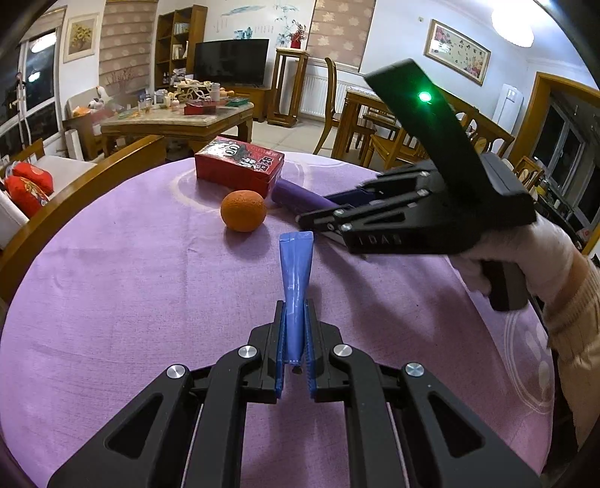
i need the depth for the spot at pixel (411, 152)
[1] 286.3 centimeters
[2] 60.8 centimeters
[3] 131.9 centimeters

3

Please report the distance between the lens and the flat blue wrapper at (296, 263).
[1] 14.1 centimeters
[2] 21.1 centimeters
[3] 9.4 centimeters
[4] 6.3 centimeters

1

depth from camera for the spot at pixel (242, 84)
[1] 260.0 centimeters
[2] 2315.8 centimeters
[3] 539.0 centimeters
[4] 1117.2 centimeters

1

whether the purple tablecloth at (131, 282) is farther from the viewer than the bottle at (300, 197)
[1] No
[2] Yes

1

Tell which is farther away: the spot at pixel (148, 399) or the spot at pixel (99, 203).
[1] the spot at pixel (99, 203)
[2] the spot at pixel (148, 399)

1

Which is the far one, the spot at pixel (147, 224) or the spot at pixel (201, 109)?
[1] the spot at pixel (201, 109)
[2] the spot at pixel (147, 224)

1

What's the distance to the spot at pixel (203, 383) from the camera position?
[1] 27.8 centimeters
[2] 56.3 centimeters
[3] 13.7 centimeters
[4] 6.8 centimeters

4

